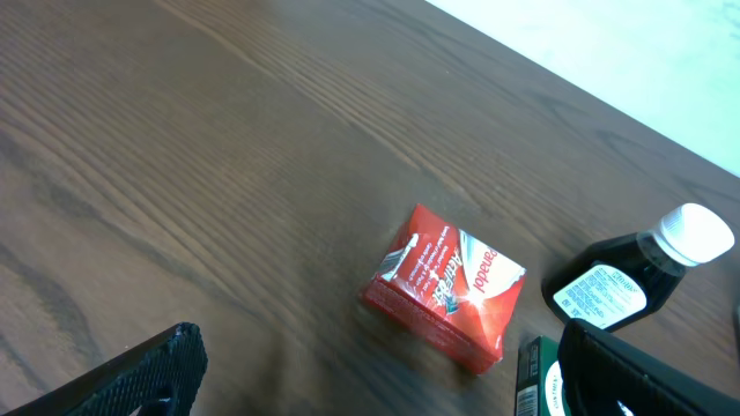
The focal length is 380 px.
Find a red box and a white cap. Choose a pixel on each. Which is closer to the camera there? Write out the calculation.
Red box: at (445, 284), depth ≈ 21.9 cm
White cap: at (692, 235), depth ≈ 19.5 cm
Depths: 19.5 < 21.9
Closer: white cap
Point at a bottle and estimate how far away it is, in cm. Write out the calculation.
Location: (615, 283)
Edges: (623, 236), (659, 307)
Size in the image = √((659 − 623)² + (307 − 236)²) = 80 px
Real size ≈ 4.7 cm
Depth = focal length × real size / size in the image = 380 × 4.7 / 80 = 22.3 cm
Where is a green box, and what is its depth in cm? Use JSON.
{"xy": [540, 399], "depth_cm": 20.2}
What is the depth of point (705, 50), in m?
0.45
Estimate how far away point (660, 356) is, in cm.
27.5
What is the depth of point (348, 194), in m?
0.28
